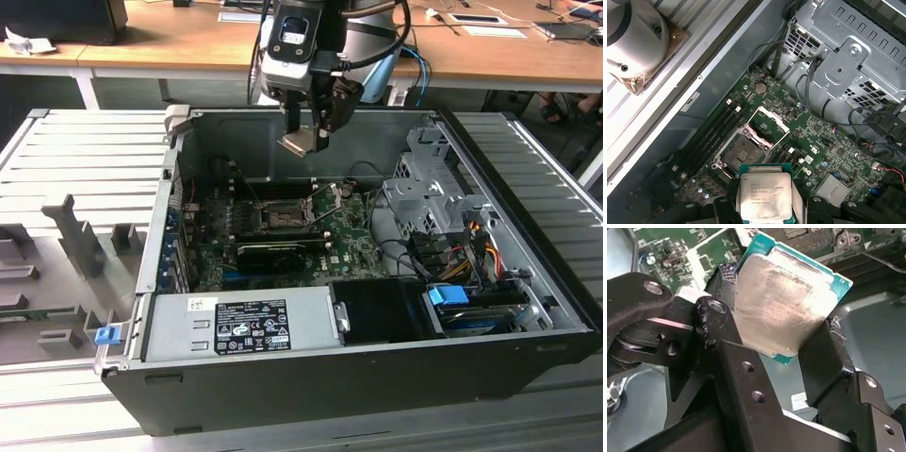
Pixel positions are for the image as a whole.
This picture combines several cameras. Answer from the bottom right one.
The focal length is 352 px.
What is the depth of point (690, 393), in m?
0.097
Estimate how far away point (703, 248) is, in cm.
31.9
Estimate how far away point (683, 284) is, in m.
0.340
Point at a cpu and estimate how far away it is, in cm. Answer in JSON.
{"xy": [780, 301], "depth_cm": 14.3}
